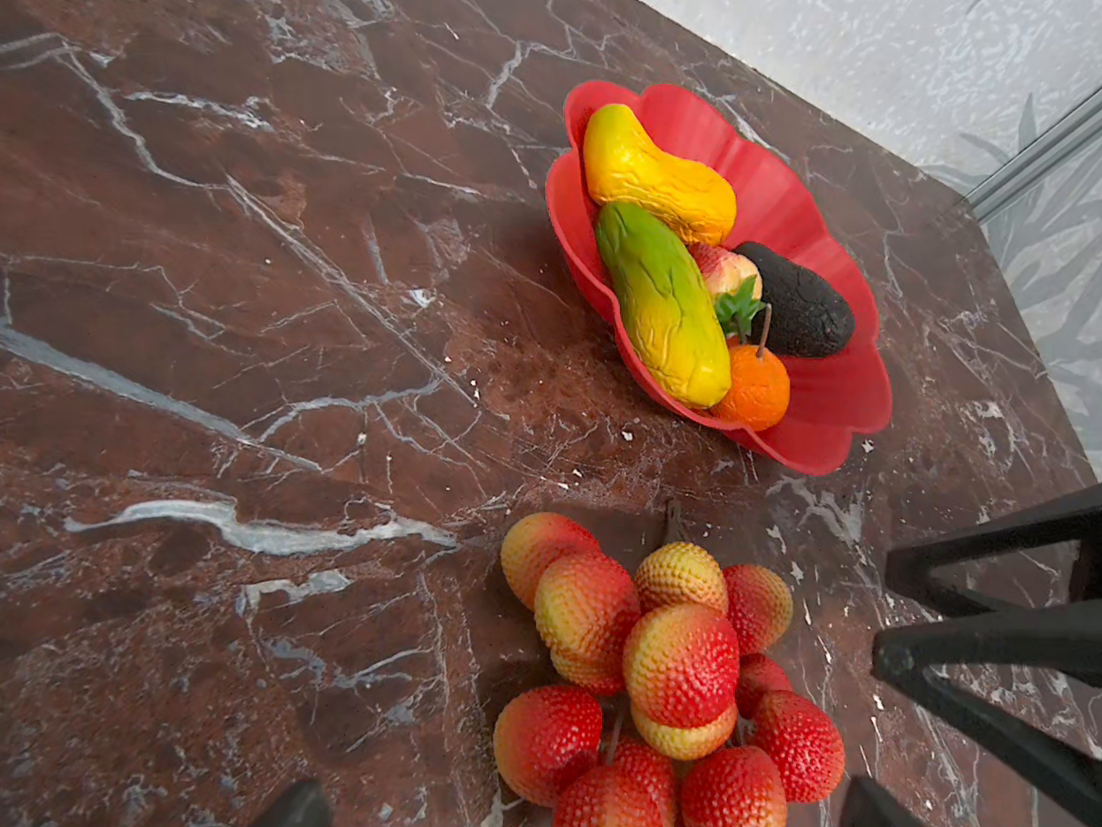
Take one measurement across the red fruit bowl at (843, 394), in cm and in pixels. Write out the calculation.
Physical size ~ 24.7 cm
Edges: (588, 82), (839, 464)
Apparent size = sqrt((839 - 588)**2 + (464 - 82)**2) = 457 px
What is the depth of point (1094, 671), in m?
0.147
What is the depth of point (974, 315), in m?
0.644
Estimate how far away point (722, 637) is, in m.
0.188
